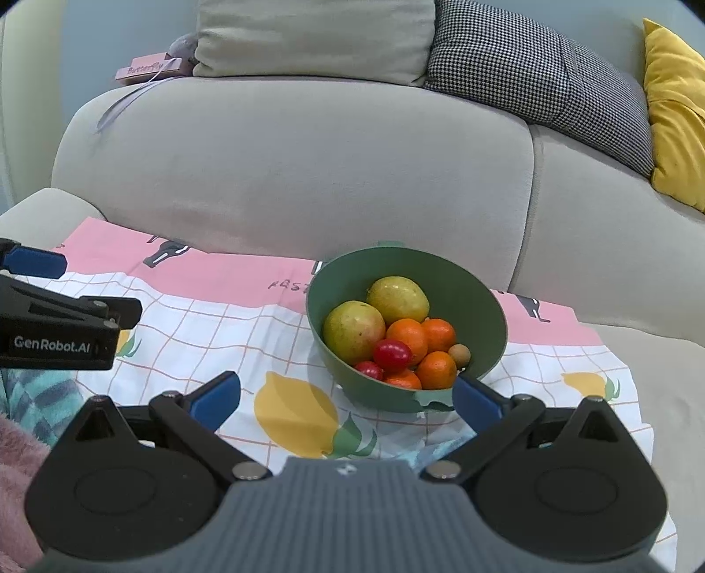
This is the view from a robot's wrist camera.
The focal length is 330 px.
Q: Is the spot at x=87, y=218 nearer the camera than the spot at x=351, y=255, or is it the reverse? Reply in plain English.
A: the spot at x=351, y=255
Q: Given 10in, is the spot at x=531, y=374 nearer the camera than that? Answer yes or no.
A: No.
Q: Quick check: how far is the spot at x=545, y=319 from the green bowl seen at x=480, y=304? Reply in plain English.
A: Around 6.4in, point to point.
